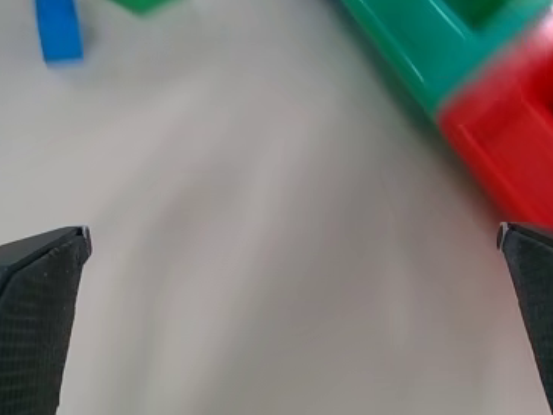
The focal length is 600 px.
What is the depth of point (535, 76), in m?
0.179
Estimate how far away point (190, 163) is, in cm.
21.5
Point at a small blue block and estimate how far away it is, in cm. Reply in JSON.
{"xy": [56, 14], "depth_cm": 23.6}
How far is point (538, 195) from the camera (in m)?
0.172
